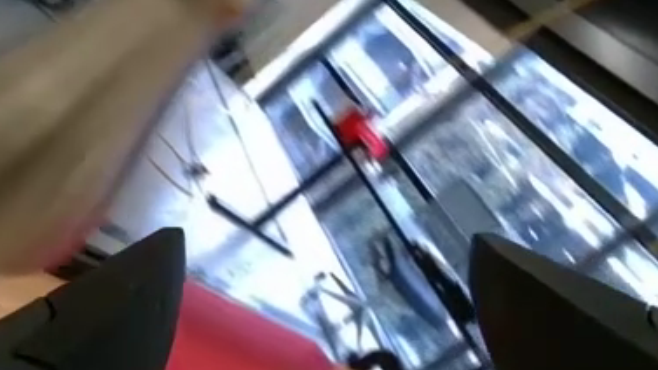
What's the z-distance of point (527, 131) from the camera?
4.00 m.
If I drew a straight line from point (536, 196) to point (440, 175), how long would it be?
0.67 m.
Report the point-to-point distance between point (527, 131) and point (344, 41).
1.89 m.
